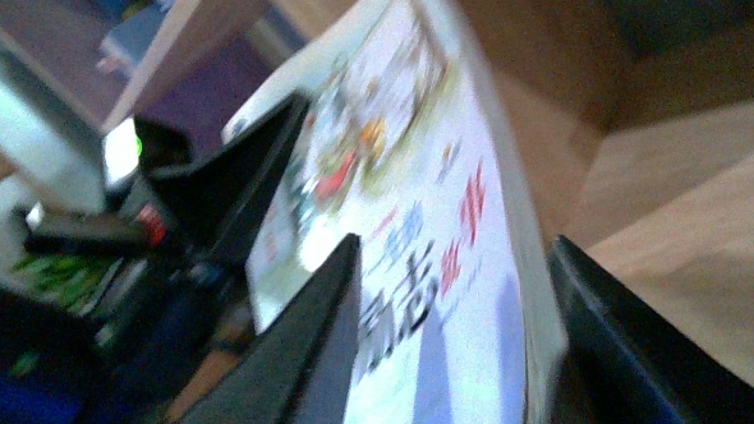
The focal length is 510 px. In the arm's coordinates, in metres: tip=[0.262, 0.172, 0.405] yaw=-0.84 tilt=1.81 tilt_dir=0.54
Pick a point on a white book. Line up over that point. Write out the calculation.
White book: pixel (426, 358)
Where the gripper would land: (490, 307)
Gap right in the image ≈ -0.022 m
Gap up in the image ≈ 0.010 m (as if seen from straight overhead; perspective puts the point's pixel below the landing spot)
Image right, in the arm's axes = (cos(yaw), sin(yaw)) = (cos(-0.84), sin(-0.84)) = (0.667, -0.745)
Image up, in the arm's axes = (-sin(yaw), cos(yaw)) = (0.745, 0.667)
Move = gap right × image right + gap up × image up = -0.022 × (0.667, -0.745) + 0.010 × (0.745, 0.667) = (-0.007, 0.023) m
New position = tip + move = (0.262, 0.172) + (-0.007, 0.023) = (0.255, 0.195) m
Length of the move = √((-0.007)² + 0.023²) = 0.024 m
Already lined up (within 0.02 m)? 0.024 ≥ 0.02, so no
